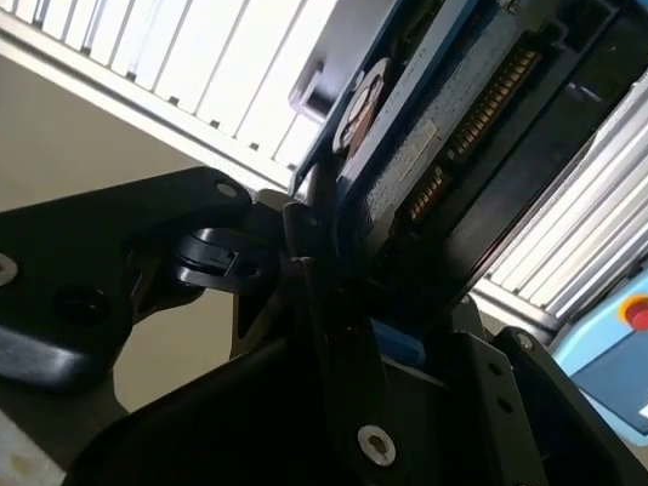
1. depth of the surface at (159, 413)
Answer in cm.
Approximately 6.2 centimeters.
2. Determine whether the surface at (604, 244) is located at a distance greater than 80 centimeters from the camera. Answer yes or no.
no
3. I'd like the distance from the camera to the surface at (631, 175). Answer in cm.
It's 44.5 centimeters away.
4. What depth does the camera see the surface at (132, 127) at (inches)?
The depth is 49.6 inches.
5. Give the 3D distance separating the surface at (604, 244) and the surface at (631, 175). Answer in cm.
Roughly 7.7 centimeters in a straight line.
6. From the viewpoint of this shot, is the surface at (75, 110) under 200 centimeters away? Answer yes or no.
yes
